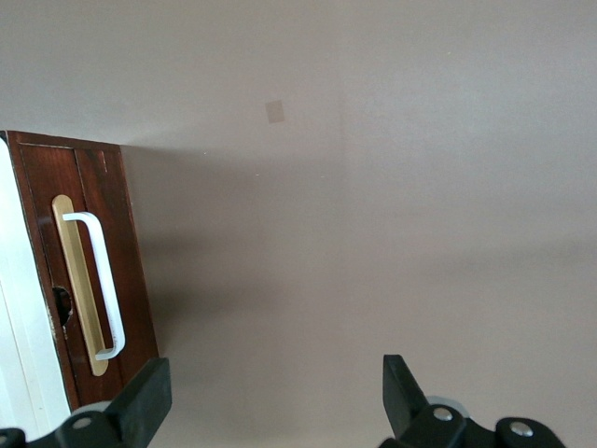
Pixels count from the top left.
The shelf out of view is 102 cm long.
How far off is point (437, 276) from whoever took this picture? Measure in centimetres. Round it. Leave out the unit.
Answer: 57
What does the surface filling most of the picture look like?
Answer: A plain, pale beige-grey surface
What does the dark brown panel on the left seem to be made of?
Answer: It seems to be made of wood.
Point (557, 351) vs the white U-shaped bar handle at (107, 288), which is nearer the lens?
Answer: white U-shaped bar handle at (107, 288)
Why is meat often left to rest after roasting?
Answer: Resting helps the meat keep its juices when it is cut.
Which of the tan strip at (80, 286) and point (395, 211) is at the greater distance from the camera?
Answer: point (395, 211)
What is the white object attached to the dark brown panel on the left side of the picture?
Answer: A handle
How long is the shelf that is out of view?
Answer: 102 cm
